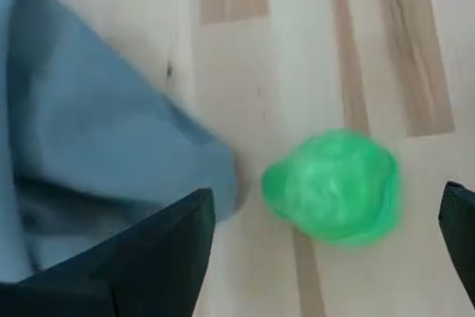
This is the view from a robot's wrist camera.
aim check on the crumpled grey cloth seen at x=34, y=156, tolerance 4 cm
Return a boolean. False
